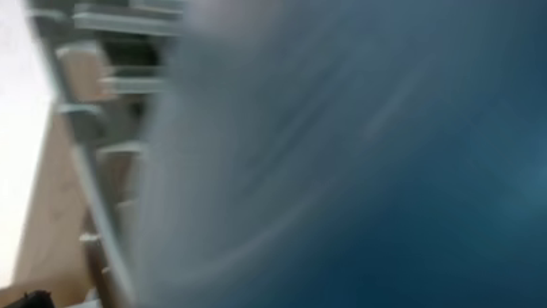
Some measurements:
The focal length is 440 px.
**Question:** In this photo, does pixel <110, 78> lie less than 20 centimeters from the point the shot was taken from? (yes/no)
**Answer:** No.

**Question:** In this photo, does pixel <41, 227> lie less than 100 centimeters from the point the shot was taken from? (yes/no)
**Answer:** Yes.

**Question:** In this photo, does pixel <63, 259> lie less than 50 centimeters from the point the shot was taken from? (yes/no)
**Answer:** No.

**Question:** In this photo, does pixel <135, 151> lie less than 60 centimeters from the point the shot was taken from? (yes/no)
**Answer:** Yes.

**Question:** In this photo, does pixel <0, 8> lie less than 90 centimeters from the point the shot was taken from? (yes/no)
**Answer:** Yes.

